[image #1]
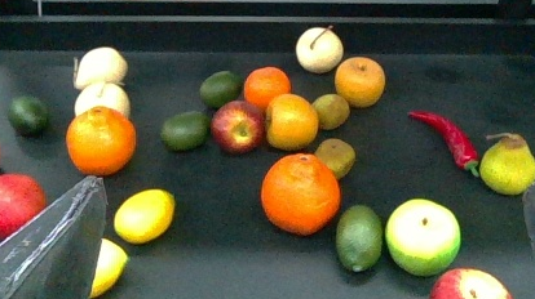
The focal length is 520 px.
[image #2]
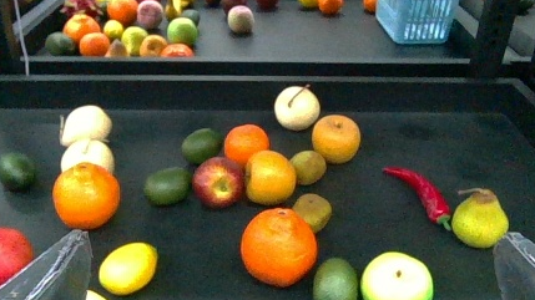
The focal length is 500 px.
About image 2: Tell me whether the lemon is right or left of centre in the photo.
left

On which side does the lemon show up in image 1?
left

